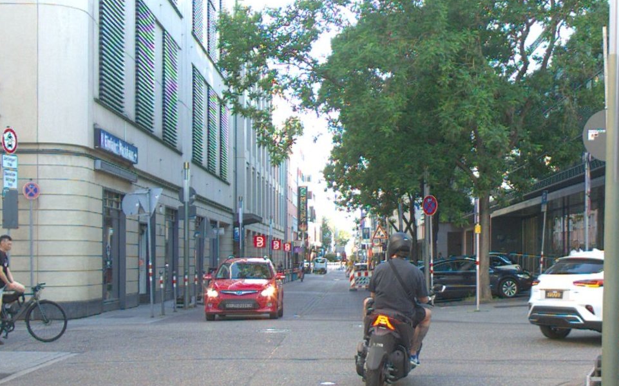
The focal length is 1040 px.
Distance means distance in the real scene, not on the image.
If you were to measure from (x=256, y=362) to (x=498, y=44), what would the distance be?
52.6ft

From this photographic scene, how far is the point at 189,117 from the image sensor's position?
45575 mm

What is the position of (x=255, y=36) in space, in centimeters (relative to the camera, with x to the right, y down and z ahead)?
(-151, -422, 2977)

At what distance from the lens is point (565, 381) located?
1243 cm

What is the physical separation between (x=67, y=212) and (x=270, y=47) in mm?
7401

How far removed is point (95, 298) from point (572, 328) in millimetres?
15554

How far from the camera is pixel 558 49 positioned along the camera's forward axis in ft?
84.2

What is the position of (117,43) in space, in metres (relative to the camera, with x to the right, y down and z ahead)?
(-5.69, -4.23, 31.63)

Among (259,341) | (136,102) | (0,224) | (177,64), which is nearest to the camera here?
(259,341)

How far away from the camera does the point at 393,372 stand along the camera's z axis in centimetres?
1085

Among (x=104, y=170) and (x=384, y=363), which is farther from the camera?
(x=104, y=170)

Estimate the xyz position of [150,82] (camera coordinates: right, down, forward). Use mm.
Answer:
(-5520, -3674, 36895)

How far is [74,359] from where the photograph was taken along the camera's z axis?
51.7 feet

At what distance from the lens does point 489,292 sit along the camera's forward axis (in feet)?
106

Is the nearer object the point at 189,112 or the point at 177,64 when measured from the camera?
the point at 177,64

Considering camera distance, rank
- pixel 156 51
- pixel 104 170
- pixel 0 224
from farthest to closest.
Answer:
pixel 156 51
pixel 104 170
pixel 0 224

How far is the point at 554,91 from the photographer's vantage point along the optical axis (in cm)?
3262

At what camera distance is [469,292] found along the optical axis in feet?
106

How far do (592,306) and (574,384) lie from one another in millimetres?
4857

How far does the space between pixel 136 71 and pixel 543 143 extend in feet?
44.3

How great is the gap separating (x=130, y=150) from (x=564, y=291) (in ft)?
61.8

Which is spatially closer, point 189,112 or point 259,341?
point 259,341

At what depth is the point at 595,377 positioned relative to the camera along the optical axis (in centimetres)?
1144
